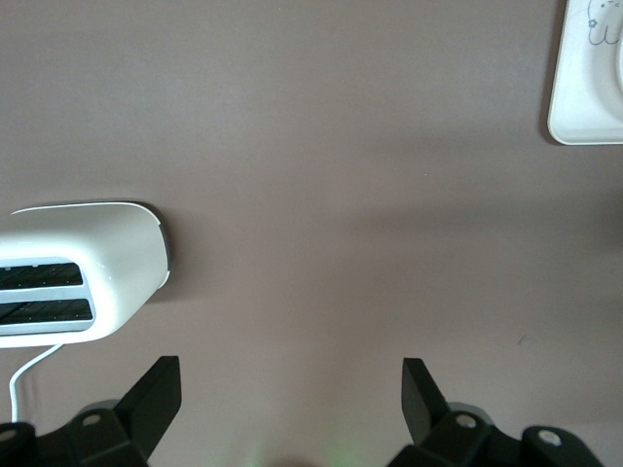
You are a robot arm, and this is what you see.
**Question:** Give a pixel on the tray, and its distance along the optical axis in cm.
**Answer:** (585, 89), 48.5 centimetres

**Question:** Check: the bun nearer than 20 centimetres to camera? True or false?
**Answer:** not visible

